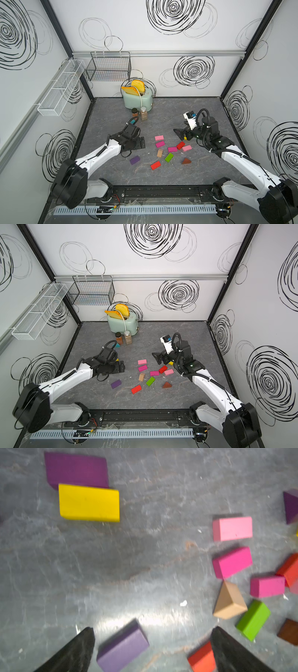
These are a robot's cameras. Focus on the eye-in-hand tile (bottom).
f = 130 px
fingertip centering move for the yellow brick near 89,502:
Left by 2.6 inches / up by 3.1 inches
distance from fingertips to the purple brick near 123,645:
3.4 inches
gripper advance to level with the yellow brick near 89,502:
3.4 inches
